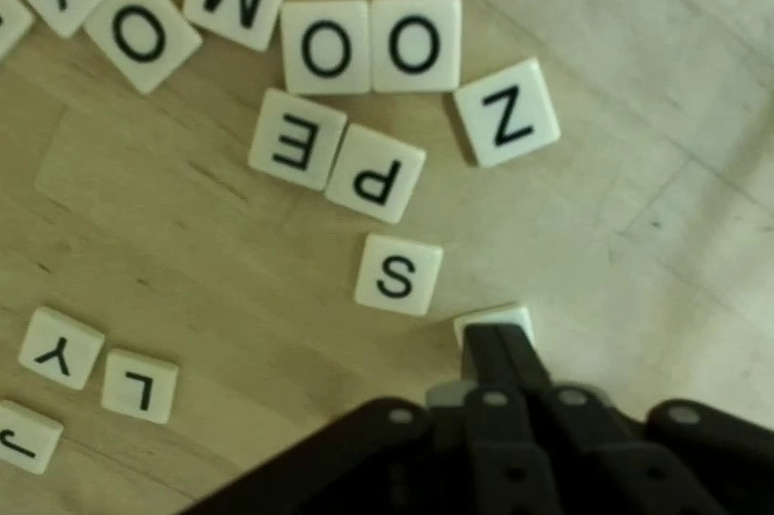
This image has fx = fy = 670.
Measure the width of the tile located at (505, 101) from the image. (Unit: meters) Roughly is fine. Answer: Roughly 0.02 m
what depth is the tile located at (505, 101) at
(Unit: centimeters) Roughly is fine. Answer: Roughly 15 cm
